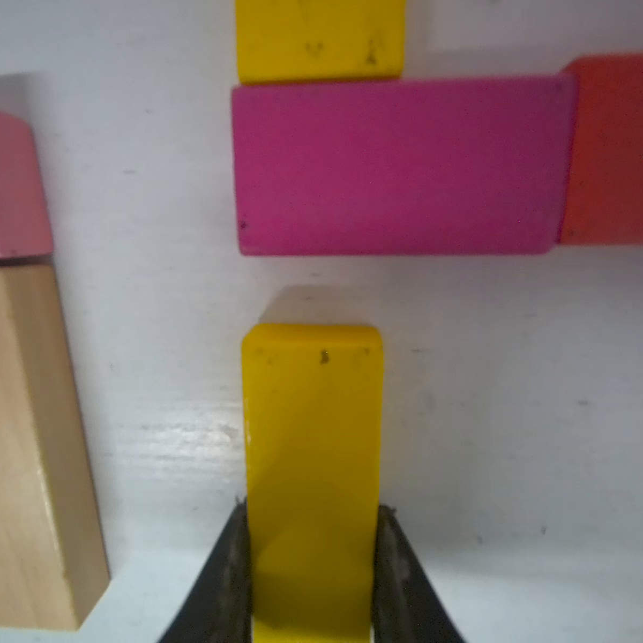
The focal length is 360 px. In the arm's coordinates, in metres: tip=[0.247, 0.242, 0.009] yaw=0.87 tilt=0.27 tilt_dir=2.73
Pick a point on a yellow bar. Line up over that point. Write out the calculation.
Yellow bar: pixel (319, 39)
Where the gripper would land: (324, 529)
Gap right in the image ~ -0.003 m
Gap up in the image ~ 0.102 m
Image right, in the arm's axes = (cos(yaw), sin(yaw)) = (cos(0.87), sin(0.87)) = (0.645, 0.764)
Image up, in the arm's axes = (-sin(yaw), cos(yaw)) = (-0.764, 0.645)
Move = gap right * image right + gap up * image up = -0.003 * (0.645, 0.764) + 0.102 * (-0.764, 0.645) = (-0.080, 0.063) m
Target = tip + move = (0.247, 0.242) + (-0.080, 0.063) = (0.167, 0.305) m
Length of the move = sqrt((-0.080)**2 + 0.063**2) = 0.102 m
Already lined up (within 0.02 m)? 0.102 >= 0.02, so no
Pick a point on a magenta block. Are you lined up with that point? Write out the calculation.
Magenta block: pixel (397, 167)
Where the gripper would land: (324, 529)
Gap right in the image ~ 0.011 m
Gap up in the image ~ 0.081 m
Image right, in the arm's axes = (cos(yaw), sin(yaw)) = (cos(0.87), sin(0.87)) = (0.645, 0.764)
Image up, in the arm's axes = (-sin(yaw), cos(yaw)) = (-0.764, 0.645)
Move = gap right * image right + gap up * image up = 0.011 * (0.645, 0.764) + 0.081 * (-0.764, 0.645) = (-0.055, 0.061) m
Target = tip + move = (0.247, 0.242) + (-0.055, 0.061) = (0.192, 0.303) m
Length of the move = sqrt((-0.055)**2 + 0.061**2) = 0.082 m
Lined up (within 0.02 m)? 0.082 >= 0.02, so no
